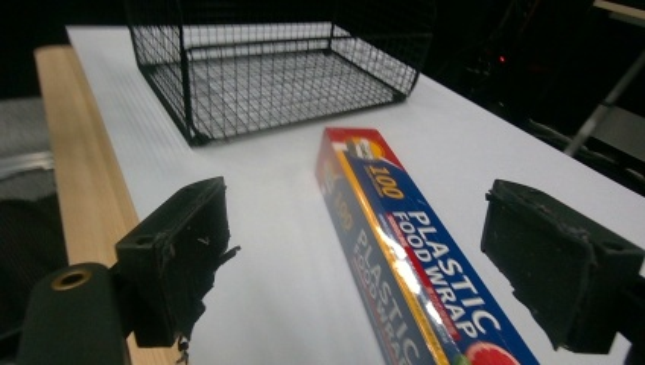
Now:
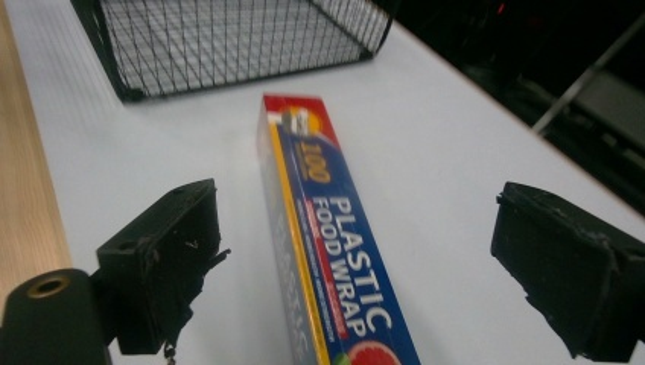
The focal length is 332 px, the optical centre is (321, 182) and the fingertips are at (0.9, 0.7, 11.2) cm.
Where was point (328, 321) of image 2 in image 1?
[437, 323]
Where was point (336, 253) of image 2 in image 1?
[427, 260]
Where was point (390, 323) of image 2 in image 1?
[497, 324]
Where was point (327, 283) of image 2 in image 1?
[427, 287]
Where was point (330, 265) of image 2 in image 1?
[425, 271]
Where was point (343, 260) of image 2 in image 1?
[435, 267]
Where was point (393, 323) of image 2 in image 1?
[500, 324]
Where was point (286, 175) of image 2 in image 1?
[362, 193]
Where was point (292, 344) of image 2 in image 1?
[389, 359]
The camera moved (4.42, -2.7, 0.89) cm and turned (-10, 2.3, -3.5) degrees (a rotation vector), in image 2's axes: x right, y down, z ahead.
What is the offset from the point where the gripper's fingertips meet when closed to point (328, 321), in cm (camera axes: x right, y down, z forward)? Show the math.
Match in image 1: (437, 323)
Lens distortion: small
Without the rotation = (437, 323) rotated by (10, -2.3, 3.5) degrees = (410, 263)
Shift in x = 410 − 328 = 82 px
Pixels from centre = 410 − 321 = 89 px
Depth = (focal length × move right − pixels from centre × move ahead) ÷ shift = (332 × 4.42 − 89 × 0.89) ÷ 82 = (1467.44 − 79.21) ÷ 82 = 1388.23 ÷ 82 = 16.9 cm
Right of the camera = (x − centre x) × depth ÷ focal length = (328 − 321) × 16.9 ÷ 332 = 0.4 cm
Down from the camera = (y − centre y) × depth ÷ focal length = (321 − 182) × 16.9 ÷ 332 = 7.1 cm
From the fingertips = (right, down, depth) − fingertips = (0.4, 7.1, 16.9) − (0.9, 0.7, 11.2) = (-0.5, 6.4, 5.7) cm
Between the fingers? no
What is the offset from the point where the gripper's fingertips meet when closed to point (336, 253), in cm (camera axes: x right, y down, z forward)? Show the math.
Match in image 1: (427, 260)
Lens distortion: small
Without the rotation = (427, 260) rotated by (10, -2.3, 3.5) degrees = (407, 206)
Shift in x = 407 − 336 = 71 px
Pixels from centre = 407 − 321 = 86 px
Depth = (focal length × move right − pixels from centre × move ahead) ÷ shift = (332 × 4.42 − 86 × 0.89) ÷ 71 = (1467.44 − 76.54) ÷ 71 = 1390.9 ÷ 71 = 19.6 cm
Right of the camera = (x − centre x) × depth ÷ focal length = (336 − 321) × 19.6 ÷ 332 = 0.9 cm
Down from the camera = (y − centre y) × depth ÷ focal length = (253 − 182) × 19.6 ÷ 332 = 4.2 cm
From the fingertips = (right, down, depth) − fingertips = (0.9, 4.2, 19.6) − (0.9, 0.7, 11.2) = (0.0, 3.5, 8.4) cm
Between the fingers? no
